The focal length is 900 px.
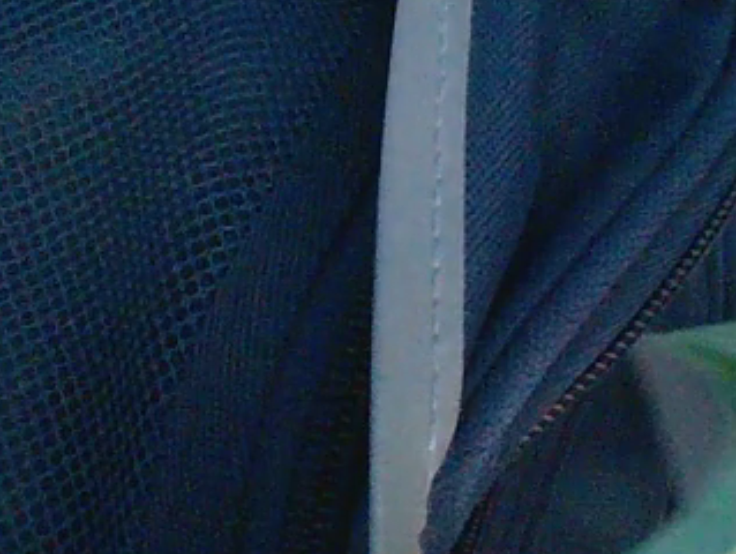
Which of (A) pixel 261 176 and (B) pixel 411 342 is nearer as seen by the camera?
(B) pixel 411 342

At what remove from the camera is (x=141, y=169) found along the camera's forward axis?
11.7 cm

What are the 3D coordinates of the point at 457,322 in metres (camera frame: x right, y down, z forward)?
(0.008, 0.004, 0.085)

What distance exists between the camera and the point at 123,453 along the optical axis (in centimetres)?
10.6

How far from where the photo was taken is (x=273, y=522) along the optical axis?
0.095 metres

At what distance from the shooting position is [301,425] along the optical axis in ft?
0.320

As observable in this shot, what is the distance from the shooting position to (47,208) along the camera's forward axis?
113 millimetres

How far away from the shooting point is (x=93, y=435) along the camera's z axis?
0.348 feet

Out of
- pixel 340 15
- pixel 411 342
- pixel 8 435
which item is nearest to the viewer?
pixel 411 342

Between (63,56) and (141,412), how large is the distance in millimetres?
49

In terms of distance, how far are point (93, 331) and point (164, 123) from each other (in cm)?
2.9

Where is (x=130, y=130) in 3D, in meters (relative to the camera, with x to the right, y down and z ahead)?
(-0.031, -0.019, 0.119)

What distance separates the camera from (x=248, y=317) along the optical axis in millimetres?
107

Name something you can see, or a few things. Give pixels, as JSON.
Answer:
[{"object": "zipper", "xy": [619, 347]}]

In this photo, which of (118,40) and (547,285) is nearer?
(547,285)

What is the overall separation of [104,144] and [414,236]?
0.172 feet

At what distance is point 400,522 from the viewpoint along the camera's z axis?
76mm
